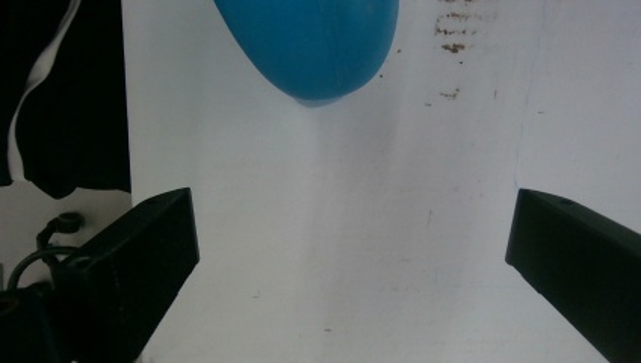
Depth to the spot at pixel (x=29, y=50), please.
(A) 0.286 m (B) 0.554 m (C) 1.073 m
(A) 0.286 m

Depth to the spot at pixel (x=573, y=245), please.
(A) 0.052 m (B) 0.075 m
(B) 0.075 m

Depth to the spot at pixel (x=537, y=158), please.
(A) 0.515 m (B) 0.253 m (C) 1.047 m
(B) 0.253 m

